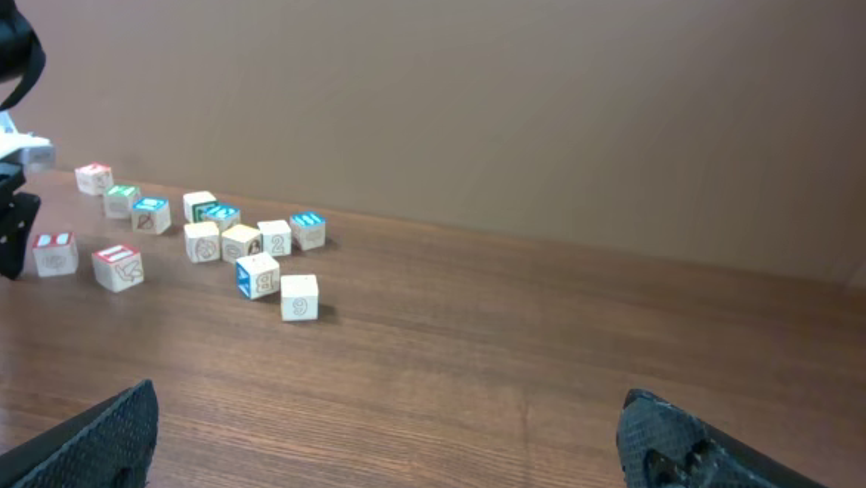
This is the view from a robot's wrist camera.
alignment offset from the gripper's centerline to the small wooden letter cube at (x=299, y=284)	left 3in, down 5in
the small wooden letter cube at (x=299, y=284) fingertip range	13in
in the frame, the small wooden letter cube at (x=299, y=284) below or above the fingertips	above
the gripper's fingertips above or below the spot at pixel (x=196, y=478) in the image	above
